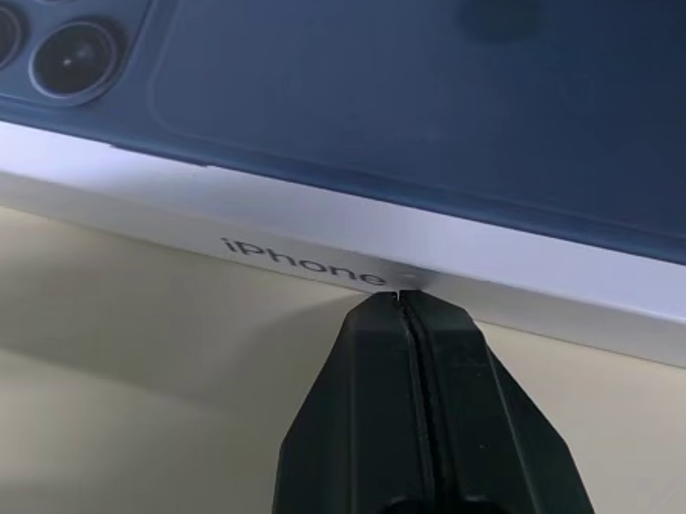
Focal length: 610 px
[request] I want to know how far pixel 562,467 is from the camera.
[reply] 0.062 metres
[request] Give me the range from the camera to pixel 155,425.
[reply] 0.102 metres
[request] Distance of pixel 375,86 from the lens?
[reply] 0.091 metres
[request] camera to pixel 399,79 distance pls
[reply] 0.091 metres
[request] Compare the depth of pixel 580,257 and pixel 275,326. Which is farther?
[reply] pixel 275,326
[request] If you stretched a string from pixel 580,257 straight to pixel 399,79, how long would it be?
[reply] 0.037 metres
